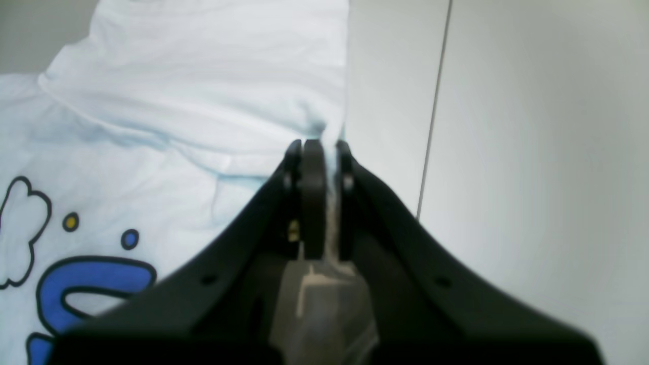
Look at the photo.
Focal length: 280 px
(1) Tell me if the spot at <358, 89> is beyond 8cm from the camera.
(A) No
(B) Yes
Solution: (B) Yes
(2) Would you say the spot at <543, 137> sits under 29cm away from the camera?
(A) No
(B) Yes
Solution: (B) Yes
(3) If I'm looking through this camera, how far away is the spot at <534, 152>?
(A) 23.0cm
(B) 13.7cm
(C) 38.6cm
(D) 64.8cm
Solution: (B) 13.7cm
